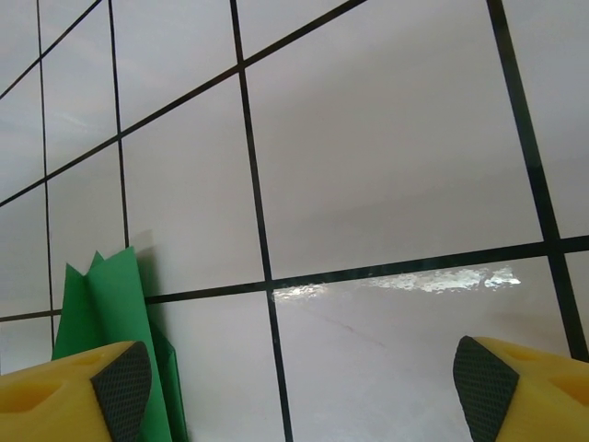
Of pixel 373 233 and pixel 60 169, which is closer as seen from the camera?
pixel 373 233

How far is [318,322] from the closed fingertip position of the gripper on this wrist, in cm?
4.7

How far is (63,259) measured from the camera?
253 millimetres

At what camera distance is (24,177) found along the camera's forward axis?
0.295 meters

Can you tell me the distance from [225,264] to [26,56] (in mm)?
285

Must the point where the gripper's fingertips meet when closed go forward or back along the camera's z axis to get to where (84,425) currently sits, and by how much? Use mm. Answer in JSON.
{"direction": "back", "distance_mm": 26}

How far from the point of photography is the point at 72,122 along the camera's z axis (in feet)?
0.833

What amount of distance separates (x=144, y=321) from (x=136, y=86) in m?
0.135

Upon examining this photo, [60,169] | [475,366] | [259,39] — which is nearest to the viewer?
[475,366]

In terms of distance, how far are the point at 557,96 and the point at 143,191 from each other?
190 mm

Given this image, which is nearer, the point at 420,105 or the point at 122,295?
the point at 420,105

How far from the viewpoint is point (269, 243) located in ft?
0.505

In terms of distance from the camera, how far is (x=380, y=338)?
0.412 ft

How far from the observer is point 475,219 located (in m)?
0.111

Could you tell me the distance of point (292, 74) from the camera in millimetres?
151

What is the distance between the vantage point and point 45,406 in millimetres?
62

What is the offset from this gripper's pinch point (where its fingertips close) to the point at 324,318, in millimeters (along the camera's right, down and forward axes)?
(9, 1, 45)

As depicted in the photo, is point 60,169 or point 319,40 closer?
point 319,40

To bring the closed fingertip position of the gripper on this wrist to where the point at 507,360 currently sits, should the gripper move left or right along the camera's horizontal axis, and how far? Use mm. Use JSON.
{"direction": "right", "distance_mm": 42}

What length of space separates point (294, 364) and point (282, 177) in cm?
7.6

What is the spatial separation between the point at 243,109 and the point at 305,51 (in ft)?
0.122

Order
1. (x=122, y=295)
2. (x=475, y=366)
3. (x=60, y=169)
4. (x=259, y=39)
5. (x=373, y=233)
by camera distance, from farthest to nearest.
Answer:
(x=60, y=169) > (x=122, y=295) > (x=259, y=39) > (x=373, y=233) > (x=475, y=366)

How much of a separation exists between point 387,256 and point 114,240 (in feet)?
0.553

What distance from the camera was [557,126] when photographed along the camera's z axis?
0.100m

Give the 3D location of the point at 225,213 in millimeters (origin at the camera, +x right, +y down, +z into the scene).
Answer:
(-32, -5, 169)

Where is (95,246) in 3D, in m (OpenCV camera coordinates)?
(-0.127, 0.014, 0.230)

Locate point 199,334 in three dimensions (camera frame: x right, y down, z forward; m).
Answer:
(-0.046, 0.053, 0.175)
